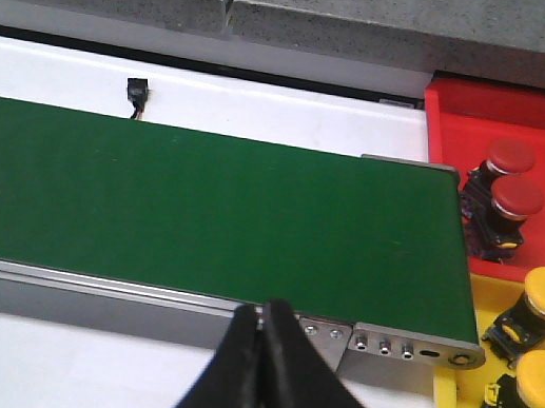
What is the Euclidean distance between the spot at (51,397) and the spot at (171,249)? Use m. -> They're about 0.125 m apart.
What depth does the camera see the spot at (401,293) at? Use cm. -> I'd say 33.5 cm.
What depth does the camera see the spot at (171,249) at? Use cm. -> It's roughly 34.1 cm from the lens.
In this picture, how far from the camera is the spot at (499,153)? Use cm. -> Estimated at 42.0 cm.
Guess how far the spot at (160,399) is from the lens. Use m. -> Maybe 0.347 m.
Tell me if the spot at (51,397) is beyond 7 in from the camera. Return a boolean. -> True
